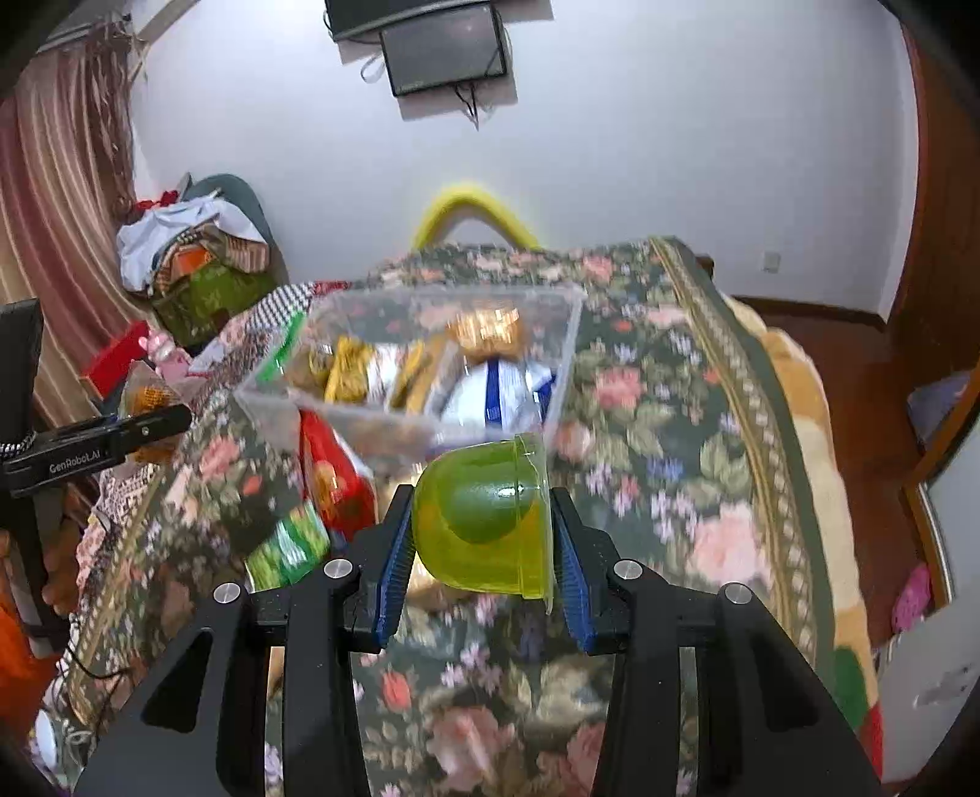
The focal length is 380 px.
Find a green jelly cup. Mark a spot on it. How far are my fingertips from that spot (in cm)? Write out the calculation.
Where the fingertips would meet: pixel (482, 512), depth ~ 12.9 cm
Green jelly cup: pixel (483, 515), depth ~ 9.4 cm
Forward = object depth - fingertip depth = 9.4 - 12.9 = -3.5 cm
Right of the fingertips ~ 0.0 cm
Down from the fingertips ~ -0.9 cm
Straight-line distance = sqrt(forward**2 + right**2 + down**2) = sqrt((-3.5)**2 + 0.0**2 + (-0.9)**2) = 3.6 cm
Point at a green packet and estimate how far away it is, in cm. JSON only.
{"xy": [287, 545], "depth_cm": 18.7}
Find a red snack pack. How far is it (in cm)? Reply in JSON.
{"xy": [334, 479], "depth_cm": 18.7}
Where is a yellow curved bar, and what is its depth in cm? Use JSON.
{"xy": [473, 200], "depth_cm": 123.7}
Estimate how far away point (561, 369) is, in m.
0.222
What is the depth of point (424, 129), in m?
1.069
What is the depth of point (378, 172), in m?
1.203
